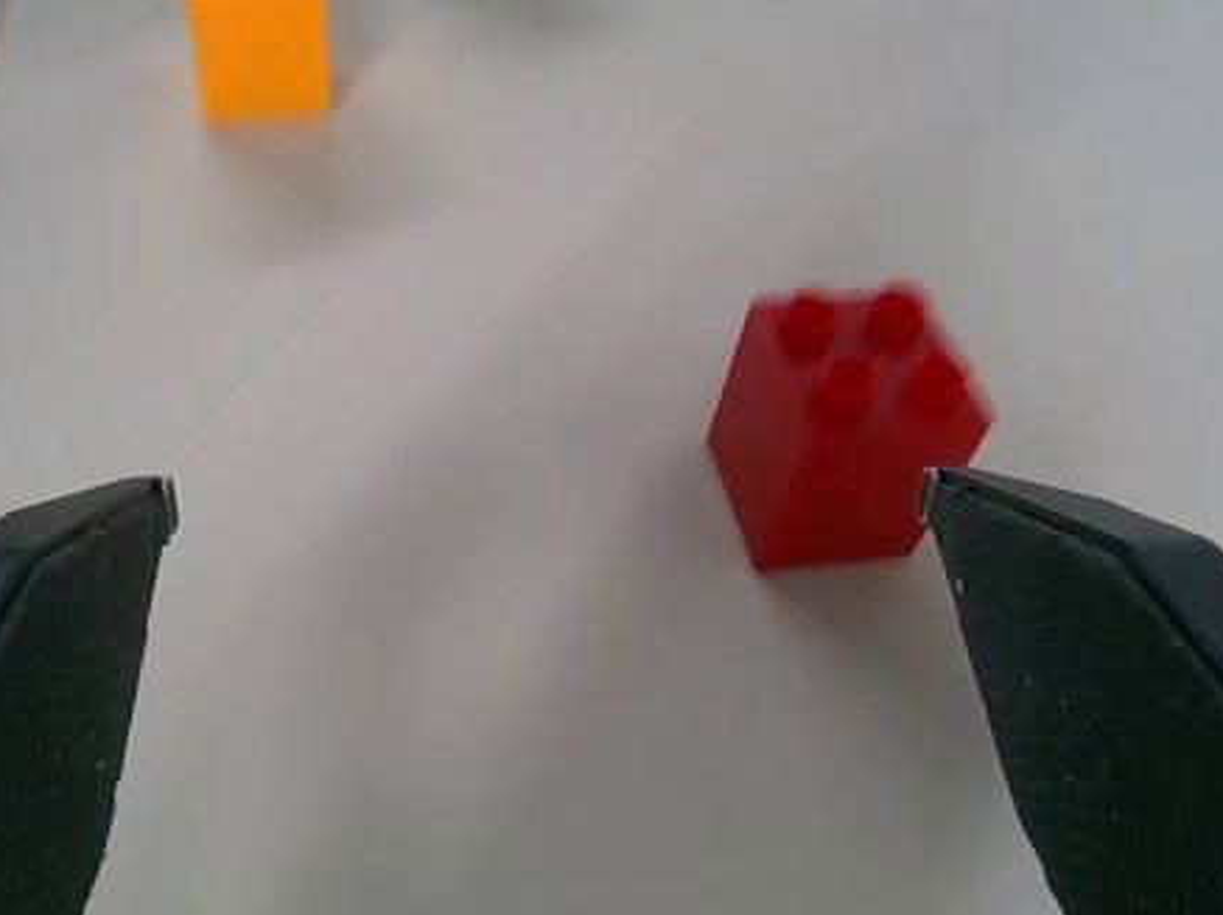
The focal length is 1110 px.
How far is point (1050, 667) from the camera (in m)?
0.08
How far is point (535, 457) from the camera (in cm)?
20.2
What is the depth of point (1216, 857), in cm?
6.4
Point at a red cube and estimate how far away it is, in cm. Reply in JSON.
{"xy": [843, 426], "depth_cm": 16.8}
